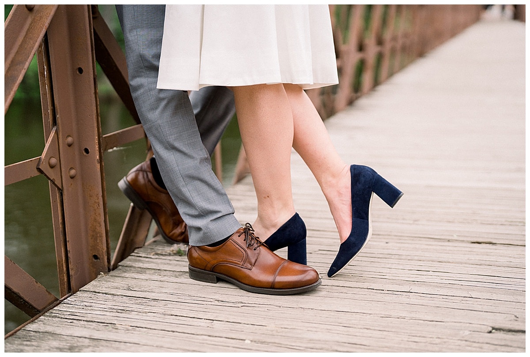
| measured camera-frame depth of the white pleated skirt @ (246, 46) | 1.6 metres |
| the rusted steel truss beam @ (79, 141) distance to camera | 1.8 metres |
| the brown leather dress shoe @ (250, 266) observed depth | 1.7 metres |
